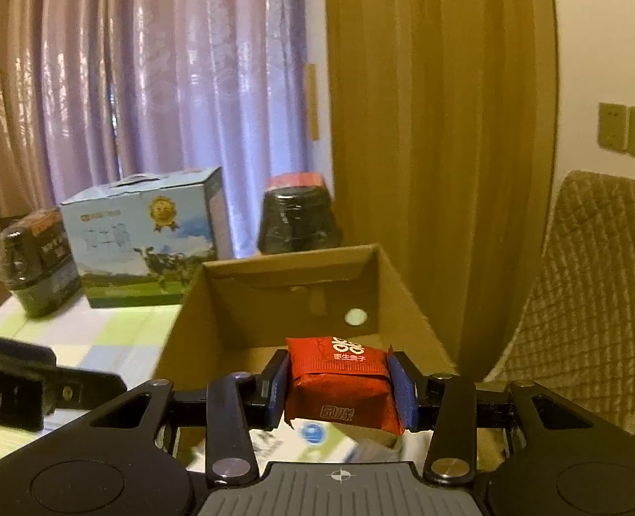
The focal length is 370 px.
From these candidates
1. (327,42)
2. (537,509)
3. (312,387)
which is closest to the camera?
(537,509)

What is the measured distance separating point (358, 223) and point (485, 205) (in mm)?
276

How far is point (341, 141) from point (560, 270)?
49.3 cm

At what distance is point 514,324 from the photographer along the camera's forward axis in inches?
34.00

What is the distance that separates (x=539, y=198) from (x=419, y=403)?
2.663ft

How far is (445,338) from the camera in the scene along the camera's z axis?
2.817 feet

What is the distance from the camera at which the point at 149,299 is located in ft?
1.92

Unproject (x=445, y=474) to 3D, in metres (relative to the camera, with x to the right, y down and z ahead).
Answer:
(0.021, 0.037, 0.053)

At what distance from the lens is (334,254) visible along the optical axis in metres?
0.43

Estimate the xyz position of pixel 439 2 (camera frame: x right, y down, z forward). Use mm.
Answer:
(221, -488, 560)

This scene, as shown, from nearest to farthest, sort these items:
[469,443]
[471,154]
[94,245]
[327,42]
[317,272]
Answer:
[469,443] → [317,272] → [94,245] → [327,42] → [471,154]

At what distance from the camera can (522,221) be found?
0.75 m

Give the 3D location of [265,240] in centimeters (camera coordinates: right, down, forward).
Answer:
(-7.2, -2.4, 51.9)

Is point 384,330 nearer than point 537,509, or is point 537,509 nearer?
point 537,509

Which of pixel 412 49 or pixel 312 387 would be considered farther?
pixel 412 49

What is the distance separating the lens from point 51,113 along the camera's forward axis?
49.73 inches

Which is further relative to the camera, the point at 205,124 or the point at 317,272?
the point at 205,124

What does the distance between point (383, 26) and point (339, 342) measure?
2.115ft

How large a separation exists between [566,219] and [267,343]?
0.59 m

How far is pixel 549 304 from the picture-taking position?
650mm

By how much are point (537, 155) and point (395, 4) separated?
0.43 metres

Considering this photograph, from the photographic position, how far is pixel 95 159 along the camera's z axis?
1361mm

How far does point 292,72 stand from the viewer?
1299 millimetres
